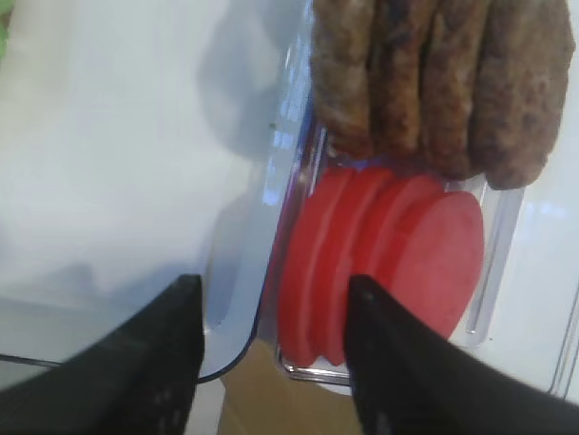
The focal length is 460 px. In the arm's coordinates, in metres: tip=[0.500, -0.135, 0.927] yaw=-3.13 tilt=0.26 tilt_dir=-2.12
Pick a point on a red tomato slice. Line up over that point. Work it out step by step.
Red tomato slice: pixel (309, 233)
Spot straight below the gripper: (244, 235)
Error right in the image ≈ 0.018 m
Error up in the image ≈ 0.012 m
Image right, in the arm's axes = (cos(yaw), sin(yaw)) = (cos(-3.13), sin(-3.13)) = (-1.000, -0.012)
Image up, in the arm's axes = (-sin(yaw), cos(yaw)) = (0.012, -1.000)
Move = error right × image right + error up × image up = 0.018 × (-1.000, -0.012) + 0.012 × (0.012, -1.000) = (-0.018, -0.012) m
Goal = tip + move = (0.500, -0.135) + (-0.018, -0.012) = (0.482, -0.147) m
Distance to move = √((-0.018)² + (-0.012)²) = 0.022 m
Already lined up (within 0.02 m)? 0.022 ≥ 0.02, so no
